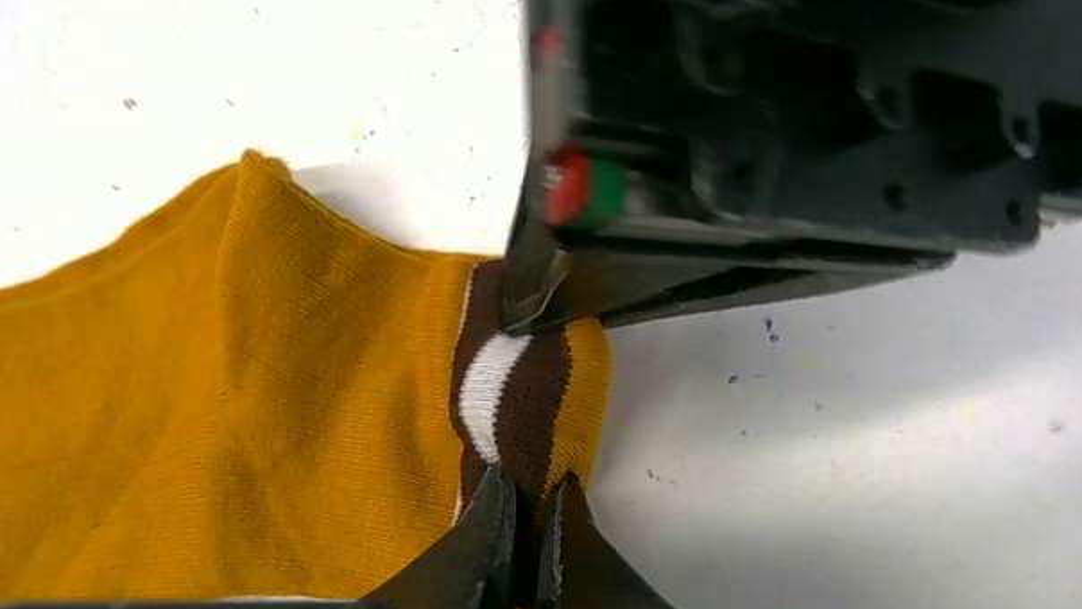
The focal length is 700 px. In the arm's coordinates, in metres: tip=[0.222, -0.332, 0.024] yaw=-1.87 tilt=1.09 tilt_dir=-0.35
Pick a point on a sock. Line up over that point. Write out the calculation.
Sock: at (260, 398)
Going straight down, the gripper lands at: (539, 491)
Offset right in the picture ≈ -0.061 m
Offset up in the picture ≈ 0.018 m
Picture right, in the arm's axes = (cos(yaw), sin(yaw)) = (cos(-1.87), sin(-1.87)) = (-0.295, -0.956)
Picture up, in the arm's axes = (-sin(yaw), cos(yaw)) = (0.956, -0.295)
Move = offset right × picture right + offset up × picture up = -0.061 × (-0.295, -0.956) + 0.018 × (0.956, -0.295) = (0.035, 0.053) m
New position = tip + move = (0.222, -0.332) + (0.035, 0.053) = (0.257, -0.279) m
Distance to move = √(0.035² + 0.053²) = 0.064 m
Lined up before the move (within 0.02 m)? 0.064 ≥ 0.02, so no
